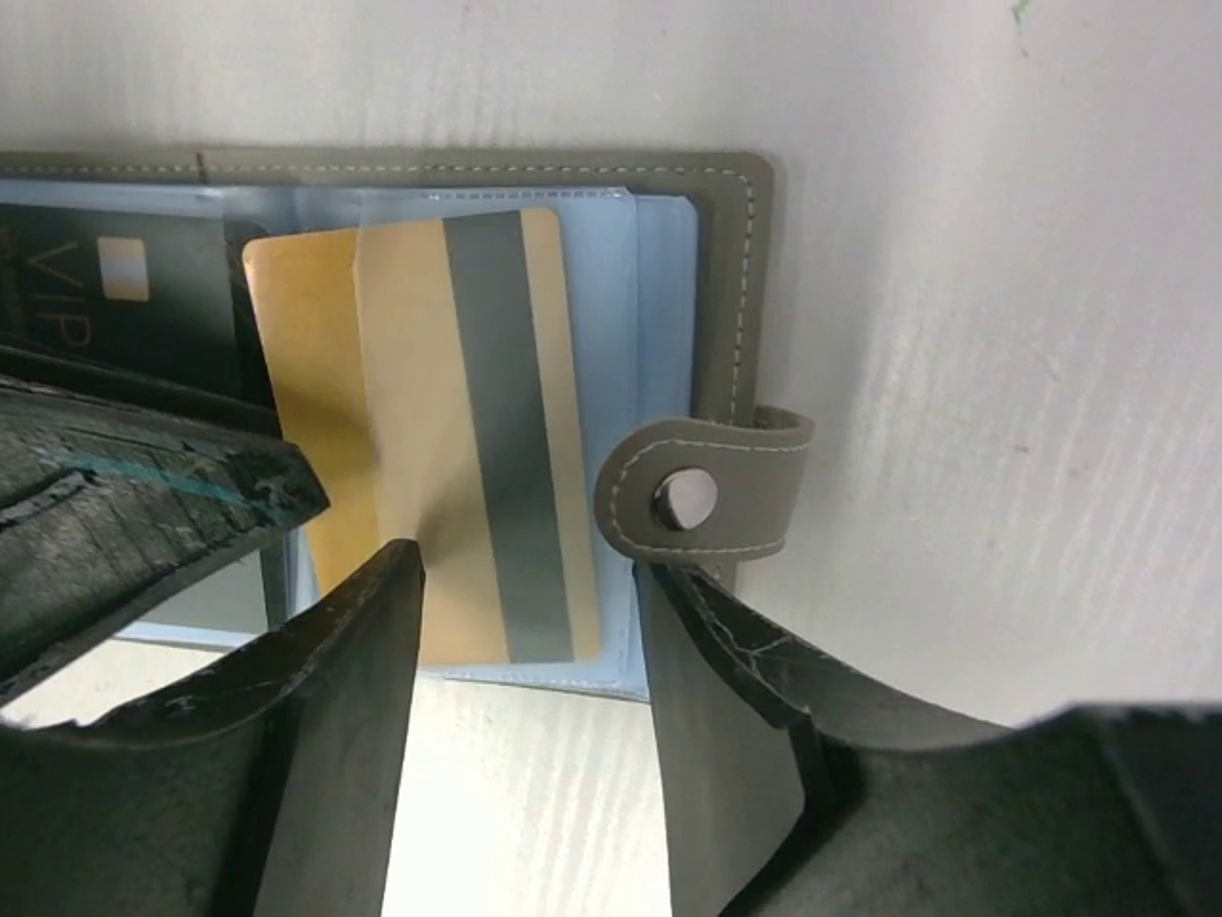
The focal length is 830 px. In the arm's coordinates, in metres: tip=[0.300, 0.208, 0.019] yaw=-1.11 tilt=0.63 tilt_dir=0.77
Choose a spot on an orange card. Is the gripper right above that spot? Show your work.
Orange card: pixel (400, 344)
Spot straight below the gripper: (529, 549)
Offset right in the image ≈ -0.022 m
Offset up in the image ≈ 0.038 m
Image right, in the arm's axes = (cos(yaw), sin(yaw)) = (cos(-1.11), sin(-1.11)) = (0.445, -0.896)
Image up, in the arm's axes = (-sin(yaw), cos(yaw)) = (0.896, 0.445)
Move = offset right × image right + offset up × image up = -0.022 × (0.445, -0.896) + 0.038 × (0.896, 0.445) = (0.024, 0.037) m
New position = tip + move = (0.300, 0.208) + (0.024, 0.037) = (0.324, 0.245) m
Distance to move = √(0.024² + 0.037²) = 0.044 m
Lined up (within 0.02 m)? 0.044 ≥ 0.02, so no
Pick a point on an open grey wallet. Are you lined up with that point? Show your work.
Open grey wallet: pixel (724, 249)
Spot straight below the gripper: (529, 549)
Offset right in the image ≈ 0.032 m
Offset up in the image ≈ 0.053 m
Image right, in the arm's axes = (cos(yaw), sin(yaw)) = (cos(-1.11), sin(-1.11)) = (0.445, -0.896)
Image up, in the arm's axes = (-sin(yaw), cos(yaw)) = (0.896, 0.445)
Move = offset right × image right + offset up × image up = 0.032 × (0.445, -0.896) + 0.053 × (0.896, 0.445) = (0.062, -0.005) m
New position = tip + move = (0.300, 0.208) + (0.062, -0.005) = (0.362, 0.203) m
Distance to move = √(0.062² + (-0.005)²) = 0.062 m
Lined up (within 0.02 m)? 0.062 ≥ 0.02, so no
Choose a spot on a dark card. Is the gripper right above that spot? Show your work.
Dark card: pixel (56, 266)
Spot straight below the gripper: (529, 549)
Offset right in the image ≈ -0.086 m
Offset up in the image ≈ 0.050 m
Image right, in the arm's axes = (cos(yaw), sin(yaw)) = (cos(-1.11), sin(-1.11)) = (0.445, -0.896)
Image up, in the arm's axes = (-sin(yaw), cos(yaw)) = (0.896, 0.445)
Move = offset right × image right + offset up × image up = -0.086 × (0.445, -0.896) + 0.050 × (0.896, 0.445) = (0.007, 0.099) m
New position = tip + move = (0.300, 0.208) + (0.007, 0.099) = (0.307, 0.307) m
Distance to move = √(0.007² + 0.099²) = 0.099 m
Lined up (within 0.02 m)? 0.099 ≥ 0.02, so no
